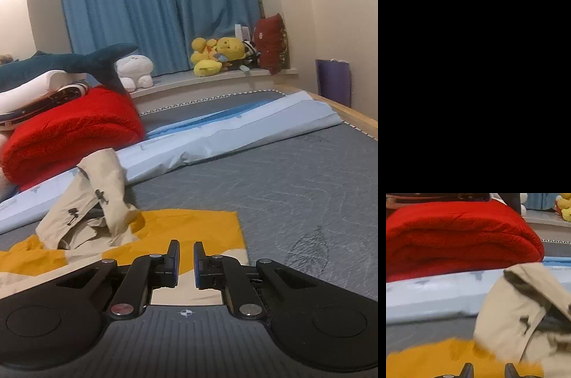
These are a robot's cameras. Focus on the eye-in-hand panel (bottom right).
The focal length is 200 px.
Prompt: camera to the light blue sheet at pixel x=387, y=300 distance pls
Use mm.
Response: 514 millimeters.

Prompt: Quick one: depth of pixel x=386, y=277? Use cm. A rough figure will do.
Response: 65 centimeters.

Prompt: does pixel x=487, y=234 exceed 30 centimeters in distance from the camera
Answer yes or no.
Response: Yes.

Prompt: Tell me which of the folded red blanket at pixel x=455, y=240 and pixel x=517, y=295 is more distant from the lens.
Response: The folded red blanket at pixel x=455, y=240.

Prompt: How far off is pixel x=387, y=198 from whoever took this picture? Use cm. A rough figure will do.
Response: 63 centimeters.

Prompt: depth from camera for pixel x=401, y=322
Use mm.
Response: 469 millimeters.

